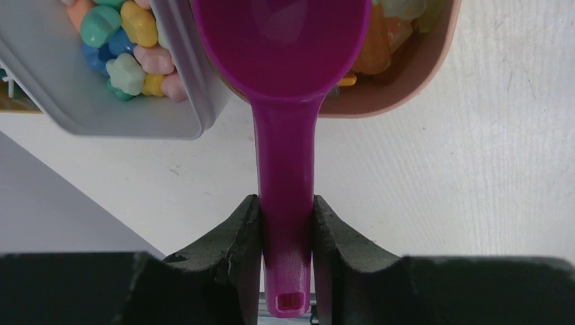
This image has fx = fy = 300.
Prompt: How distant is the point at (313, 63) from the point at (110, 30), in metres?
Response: 0.127

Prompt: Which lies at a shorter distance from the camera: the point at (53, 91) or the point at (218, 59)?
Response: point at (218, 59)

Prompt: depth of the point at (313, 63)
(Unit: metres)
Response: 0.100

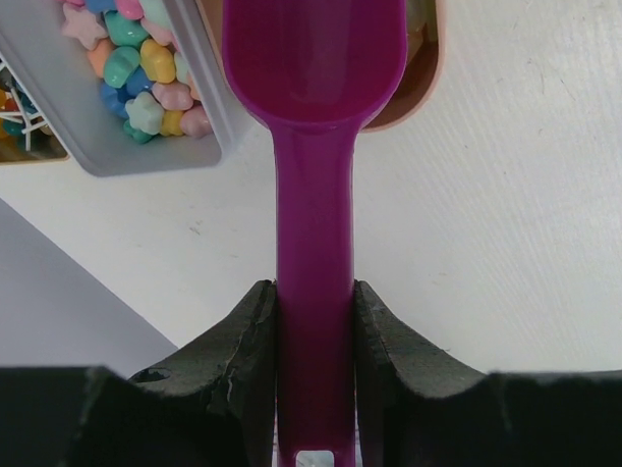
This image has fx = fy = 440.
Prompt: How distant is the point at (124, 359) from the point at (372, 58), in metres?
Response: 0.479

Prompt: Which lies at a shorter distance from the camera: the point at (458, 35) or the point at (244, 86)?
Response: point at (244, 86)

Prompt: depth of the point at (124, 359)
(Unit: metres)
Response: 0.505

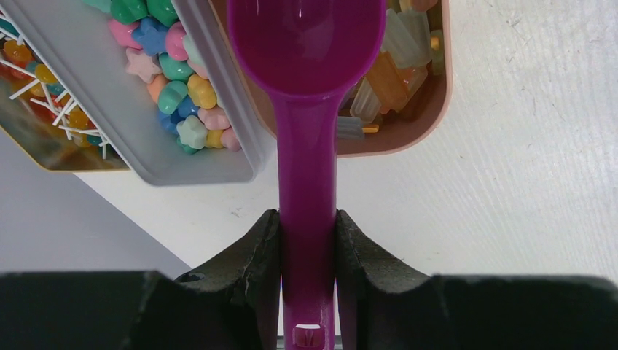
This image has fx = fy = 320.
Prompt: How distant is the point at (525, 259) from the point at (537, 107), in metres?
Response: 0.140

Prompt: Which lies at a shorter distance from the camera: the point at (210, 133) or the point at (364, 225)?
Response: point at (210, 133)

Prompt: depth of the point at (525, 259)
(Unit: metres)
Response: 0.255

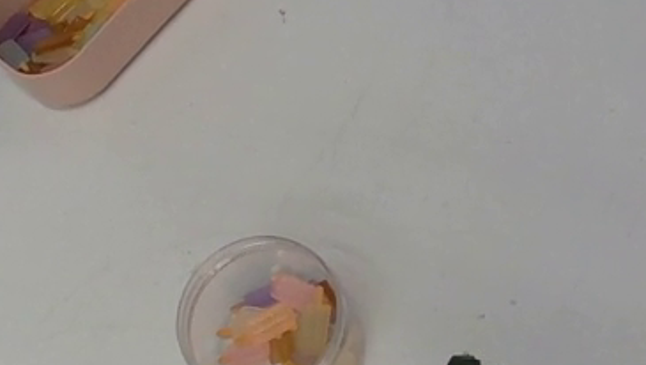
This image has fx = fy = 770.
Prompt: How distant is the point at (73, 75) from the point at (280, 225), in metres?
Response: 0.174

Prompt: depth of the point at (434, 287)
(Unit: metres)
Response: 0.409

